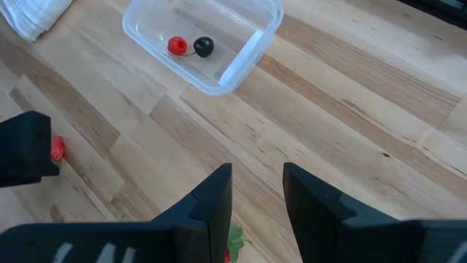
In the gripper frame, the vertical correction needed to align with the wrinkled red berry near x=177, y=47 is 5 cm up.
Horizontally, the wrinkled red berry near x=177, y=47 is offset from the gripper to the left.
In the gripper's own frame, the dark berry near x=203, y=44's up/down displacement from the approach line is 5 cm up.
The remaining forward travel before the fingers are even with the wrinkled red berry near x=177, y=47 is 22 cm.
The side of the gripper that the dark berry near x=203, y=44 is on is the left.
